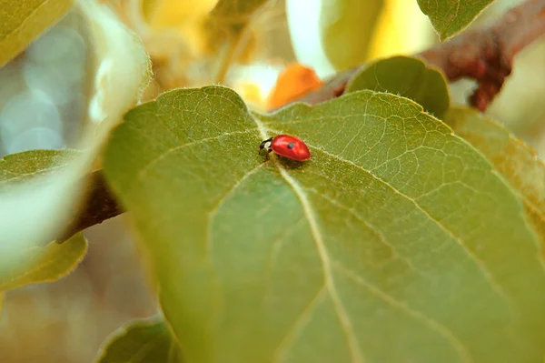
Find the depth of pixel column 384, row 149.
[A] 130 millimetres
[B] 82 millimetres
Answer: B
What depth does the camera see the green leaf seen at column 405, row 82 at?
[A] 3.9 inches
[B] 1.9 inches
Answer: A
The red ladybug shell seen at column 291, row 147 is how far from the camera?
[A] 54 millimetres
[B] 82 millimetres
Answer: B
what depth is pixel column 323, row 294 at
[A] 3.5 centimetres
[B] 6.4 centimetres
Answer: B
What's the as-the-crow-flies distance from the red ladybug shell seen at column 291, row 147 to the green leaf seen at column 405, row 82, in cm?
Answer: 2.5 centimetres
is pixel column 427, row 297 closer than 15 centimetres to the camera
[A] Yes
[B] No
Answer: A
